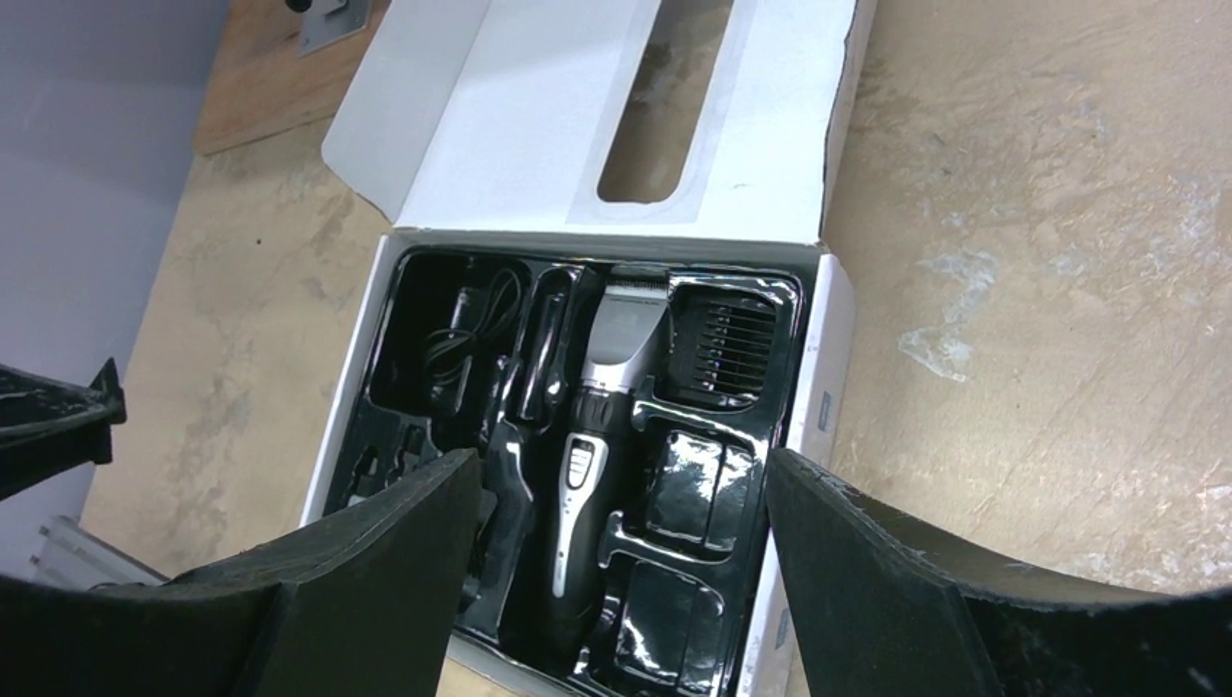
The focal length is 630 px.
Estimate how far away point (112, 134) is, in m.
0.64
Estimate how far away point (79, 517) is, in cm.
65.9
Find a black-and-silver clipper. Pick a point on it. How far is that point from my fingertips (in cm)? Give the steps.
Where the fingertips would meet: at (619, 469), depth ≈ 14.8 cm
Black-and-silver clipper: at (631, 333), depth ≈ 30.3 cm
Ahead = object depth - fingertip depth = 30.3 - 14.8 = 15.5 cm
Right of the fingertips ≈ 0.3 cm
Down from the fingertips ≈ -3.8 cm
Distance = √(ahead² + right² + down²) = √(15.5² + 0.3² + (-3.8)²) = 16.0 cm
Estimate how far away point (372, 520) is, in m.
0.09
